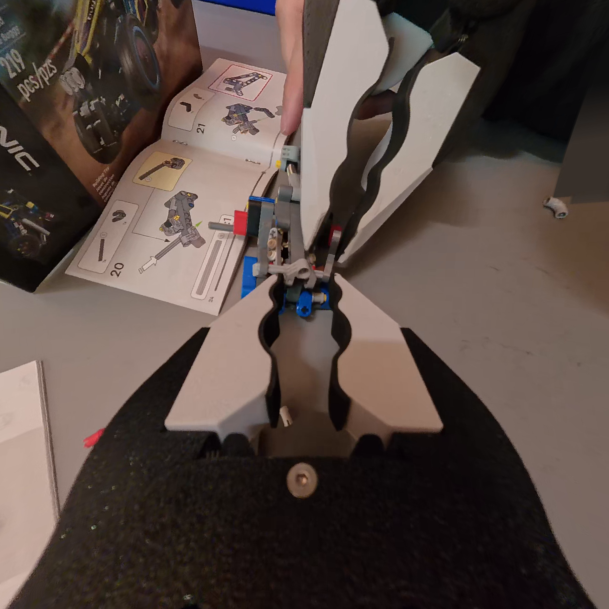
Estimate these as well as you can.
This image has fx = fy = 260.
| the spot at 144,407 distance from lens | 0.068 meters. |
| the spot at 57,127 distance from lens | 0.136 meters. |
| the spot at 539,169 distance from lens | 0.242 meters. |
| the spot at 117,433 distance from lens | 0.062 meters. |
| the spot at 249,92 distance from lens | 0.243 meters. |
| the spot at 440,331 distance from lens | 0.172 meters. |
